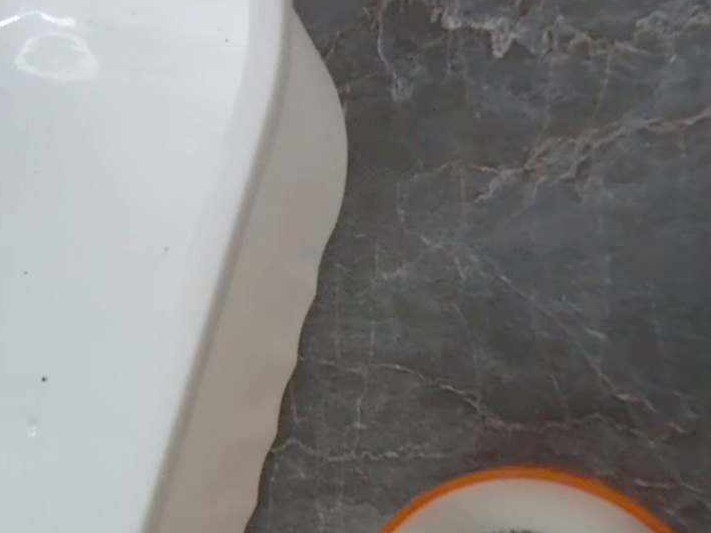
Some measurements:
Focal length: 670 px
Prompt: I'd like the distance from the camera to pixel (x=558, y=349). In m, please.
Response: ~0.142 m

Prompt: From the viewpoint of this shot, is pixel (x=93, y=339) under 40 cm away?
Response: yes

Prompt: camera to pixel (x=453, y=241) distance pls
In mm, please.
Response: ~154 mm

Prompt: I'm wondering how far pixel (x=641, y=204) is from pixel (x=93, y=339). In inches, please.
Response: ~5.4 in

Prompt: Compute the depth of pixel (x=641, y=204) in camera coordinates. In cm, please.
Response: ~14.2 cm

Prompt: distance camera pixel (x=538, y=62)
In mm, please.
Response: ~154 mm

